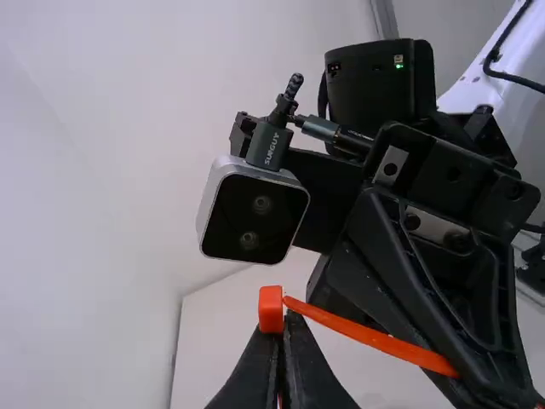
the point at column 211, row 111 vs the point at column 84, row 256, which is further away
point at column 211, row 111
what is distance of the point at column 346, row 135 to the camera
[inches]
7.3
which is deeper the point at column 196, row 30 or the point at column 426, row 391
point at column 196, row 30
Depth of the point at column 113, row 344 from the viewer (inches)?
23.9
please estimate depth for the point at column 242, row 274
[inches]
38.3
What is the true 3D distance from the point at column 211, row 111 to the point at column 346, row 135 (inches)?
28.1
